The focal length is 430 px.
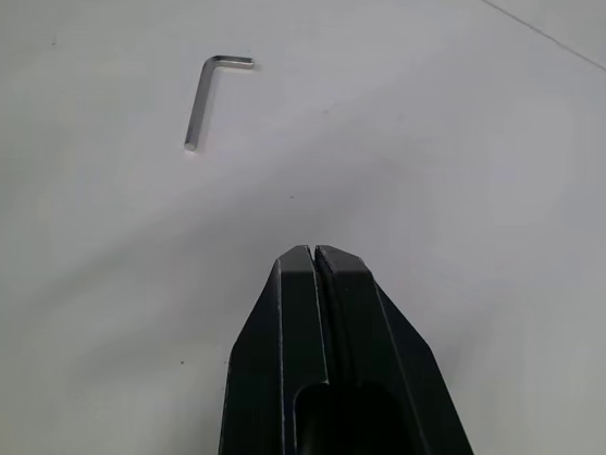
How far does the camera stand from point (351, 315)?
0.068 metres

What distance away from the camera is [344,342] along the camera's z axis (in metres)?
0.065

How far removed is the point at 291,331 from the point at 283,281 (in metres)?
0.012

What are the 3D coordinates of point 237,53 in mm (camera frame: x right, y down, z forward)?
(-38, -102, 250)

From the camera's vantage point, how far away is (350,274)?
76 mm

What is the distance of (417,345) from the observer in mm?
66

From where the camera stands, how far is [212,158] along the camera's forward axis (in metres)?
0.207

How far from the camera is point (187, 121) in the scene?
0.219 metres

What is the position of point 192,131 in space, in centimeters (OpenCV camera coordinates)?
(-5.6, -4.9, 21.5)

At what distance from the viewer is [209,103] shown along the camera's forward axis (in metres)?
0.226

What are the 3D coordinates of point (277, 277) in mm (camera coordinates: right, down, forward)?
(-5, 9, 78)

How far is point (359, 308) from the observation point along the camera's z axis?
0.069 m

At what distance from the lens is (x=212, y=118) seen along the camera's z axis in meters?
0.221
